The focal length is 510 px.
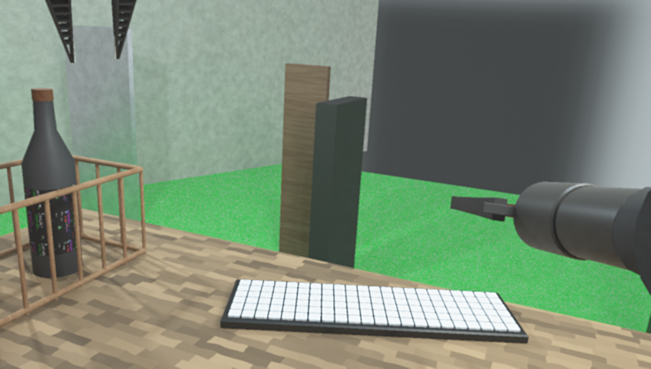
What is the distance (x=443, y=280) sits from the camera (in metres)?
2.686

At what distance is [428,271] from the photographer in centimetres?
277.8

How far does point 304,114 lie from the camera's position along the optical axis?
2571 millimetres

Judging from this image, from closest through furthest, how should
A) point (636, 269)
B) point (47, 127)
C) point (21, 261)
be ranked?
point (636, 269), point (21, 261), point (47, 127)

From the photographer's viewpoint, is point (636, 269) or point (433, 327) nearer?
point (636, 269)

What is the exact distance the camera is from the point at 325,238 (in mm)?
2296

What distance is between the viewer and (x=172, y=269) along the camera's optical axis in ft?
2.898

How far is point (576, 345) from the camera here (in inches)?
28.40

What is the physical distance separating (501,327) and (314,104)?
1.936m

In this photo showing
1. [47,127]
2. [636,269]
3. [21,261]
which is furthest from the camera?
[47,127]

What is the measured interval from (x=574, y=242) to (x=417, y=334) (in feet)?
1.273

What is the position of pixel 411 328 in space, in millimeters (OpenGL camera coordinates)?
(122, -203, -714)

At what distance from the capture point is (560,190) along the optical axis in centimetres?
39.7

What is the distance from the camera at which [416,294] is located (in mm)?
813

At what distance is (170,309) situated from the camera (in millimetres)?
754

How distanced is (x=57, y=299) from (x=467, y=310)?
0.619m

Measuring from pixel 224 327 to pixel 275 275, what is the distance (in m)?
0.186

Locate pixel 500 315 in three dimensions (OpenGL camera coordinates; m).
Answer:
(0.261, -0.196, -0.758)

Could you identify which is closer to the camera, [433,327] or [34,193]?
[433,327]

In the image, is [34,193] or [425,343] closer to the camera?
[425,343]

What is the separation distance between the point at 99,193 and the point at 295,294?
1.157 ft

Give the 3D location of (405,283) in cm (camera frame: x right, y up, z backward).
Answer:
(14.0, -17.2, -88.2)

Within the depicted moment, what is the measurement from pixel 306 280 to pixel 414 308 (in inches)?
7.80
